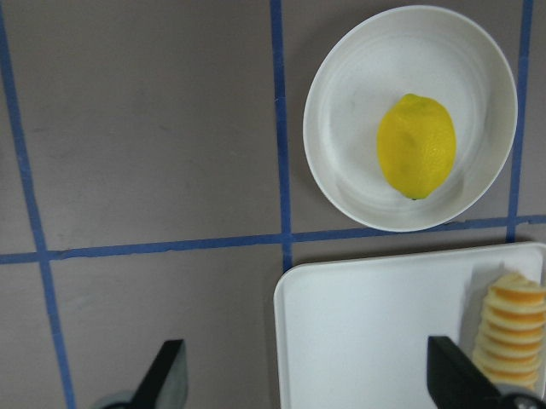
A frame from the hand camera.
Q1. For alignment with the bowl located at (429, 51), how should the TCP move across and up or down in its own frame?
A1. 0.129 meters right, then 0.174 meters up

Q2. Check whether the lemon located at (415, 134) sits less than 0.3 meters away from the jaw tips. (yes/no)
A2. yes

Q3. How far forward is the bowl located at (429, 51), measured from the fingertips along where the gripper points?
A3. 0.223 meters

